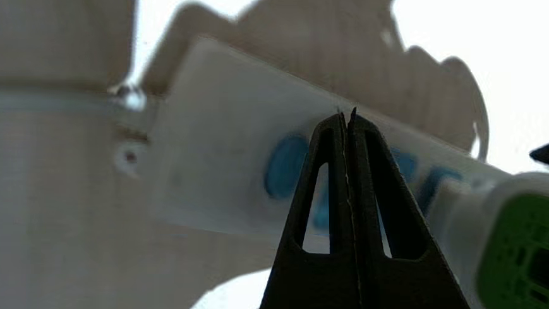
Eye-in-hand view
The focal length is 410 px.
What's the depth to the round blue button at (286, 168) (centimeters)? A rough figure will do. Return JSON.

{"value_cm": 13}

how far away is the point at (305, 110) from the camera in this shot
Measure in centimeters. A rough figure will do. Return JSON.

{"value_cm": 13}

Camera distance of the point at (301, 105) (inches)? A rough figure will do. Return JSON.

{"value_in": 5}

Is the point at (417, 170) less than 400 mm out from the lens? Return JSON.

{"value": true}

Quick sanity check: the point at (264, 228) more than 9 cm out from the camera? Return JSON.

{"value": true}

